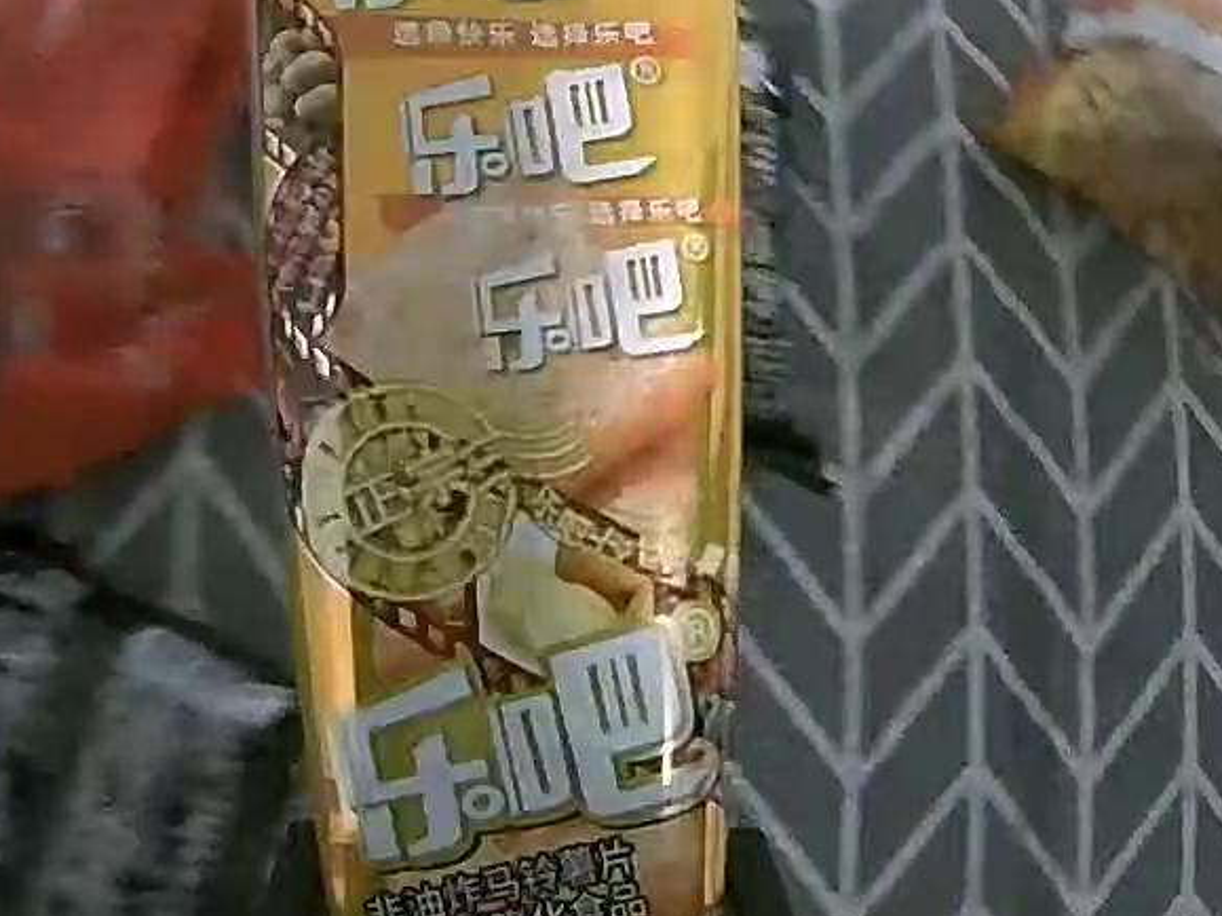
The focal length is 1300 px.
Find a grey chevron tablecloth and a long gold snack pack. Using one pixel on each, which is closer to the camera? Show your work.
Grey chevron tablecloth: at (1073, 627), depth ~ 26.0 cm
Long gold snack pack: at (503, 416), depth ~ 9.3 cm
Comparison: 9.3 < 26.0
Answer: long gold snack pack
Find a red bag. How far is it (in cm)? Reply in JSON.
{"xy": [39, 226], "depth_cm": 23.1}
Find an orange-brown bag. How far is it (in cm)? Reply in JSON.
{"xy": [1199, 142], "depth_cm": 23.9}
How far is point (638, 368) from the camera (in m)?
0.094
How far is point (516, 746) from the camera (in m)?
0.094
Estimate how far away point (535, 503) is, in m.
0.093
